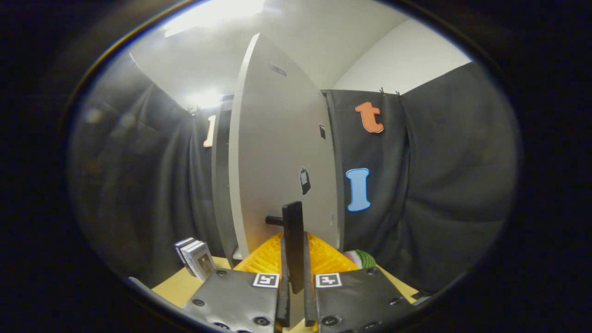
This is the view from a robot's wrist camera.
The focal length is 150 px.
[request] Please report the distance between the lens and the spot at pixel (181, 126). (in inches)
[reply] The depth at the spot at pixel (181, 126) is 31.3 inches.
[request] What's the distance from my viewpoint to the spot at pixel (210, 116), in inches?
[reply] In camera coordinates, the spot at pixel (210, 116) has a depth of 33.2 inches.
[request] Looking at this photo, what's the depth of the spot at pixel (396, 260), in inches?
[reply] The spot at pixel (396, 260) appears at a camera distance of 30.9 inches.
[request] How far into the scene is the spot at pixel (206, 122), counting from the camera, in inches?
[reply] The distance between the lens and the spot at pixel (206, 122) is 33.0 inches.
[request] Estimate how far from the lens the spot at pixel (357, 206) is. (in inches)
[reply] From the viewpoint of this photo, the spot at pixel (357, 206) is 32.9 inches away.
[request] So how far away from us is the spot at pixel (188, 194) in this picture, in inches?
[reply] The camera sees the spot at pixel (188, 194) at a depth of 32.3 inches.
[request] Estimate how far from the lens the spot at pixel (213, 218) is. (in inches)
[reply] The estimated depth of the spot at pixel (213, 218) from the camera is 30.5 inches.
